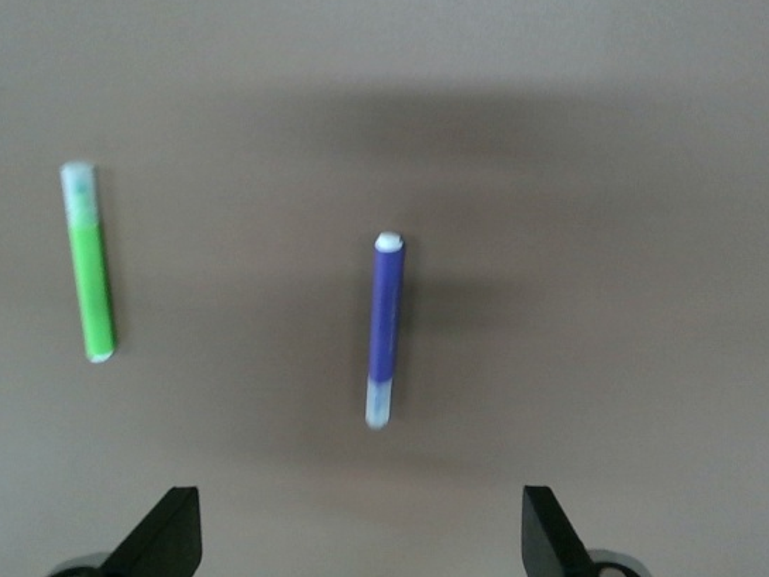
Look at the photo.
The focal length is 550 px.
- Fingertips to the green pen at pixel (x=89, y=263), what's the distance? I need it in mm. Return JSON.
- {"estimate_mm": 257}
